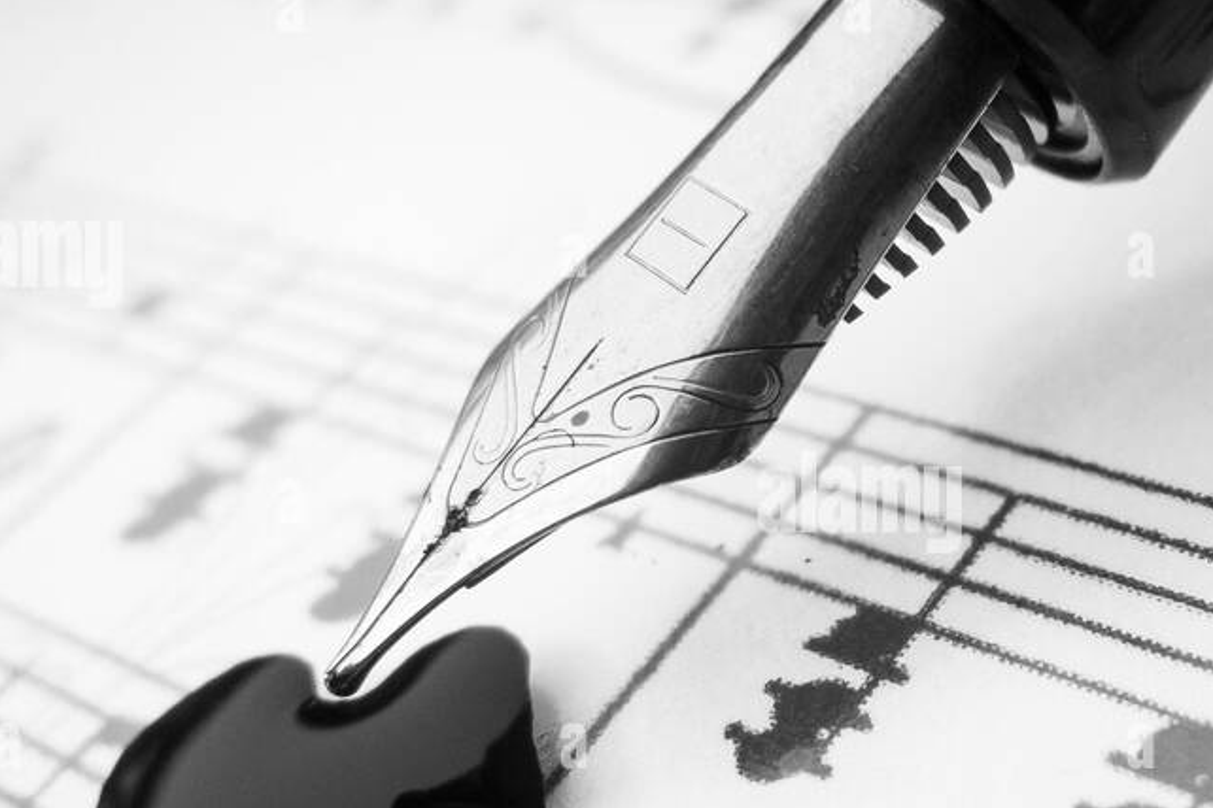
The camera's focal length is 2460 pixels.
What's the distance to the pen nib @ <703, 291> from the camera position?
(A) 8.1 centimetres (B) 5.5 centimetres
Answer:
B
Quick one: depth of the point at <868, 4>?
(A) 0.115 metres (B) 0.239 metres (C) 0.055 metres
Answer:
C
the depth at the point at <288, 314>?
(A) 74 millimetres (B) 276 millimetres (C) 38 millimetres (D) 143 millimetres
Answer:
A
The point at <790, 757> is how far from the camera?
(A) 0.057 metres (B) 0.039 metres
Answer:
A
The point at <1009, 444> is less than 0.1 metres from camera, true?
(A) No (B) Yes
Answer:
B
